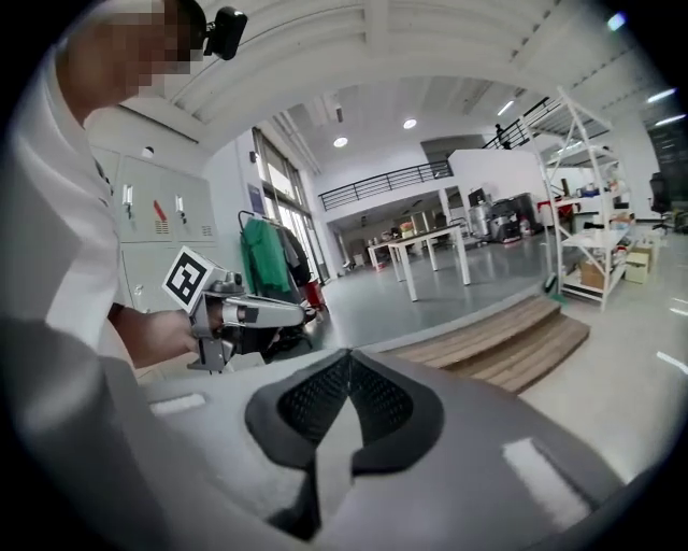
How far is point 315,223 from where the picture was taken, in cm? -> 567 cm
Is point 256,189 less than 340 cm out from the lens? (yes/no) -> Yes
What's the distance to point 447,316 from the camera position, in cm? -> 132 cm
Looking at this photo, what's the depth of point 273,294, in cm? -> 172 cm
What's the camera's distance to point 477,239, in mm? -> 3746 mm
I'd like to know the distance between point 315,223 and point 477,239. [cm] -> 515 cm
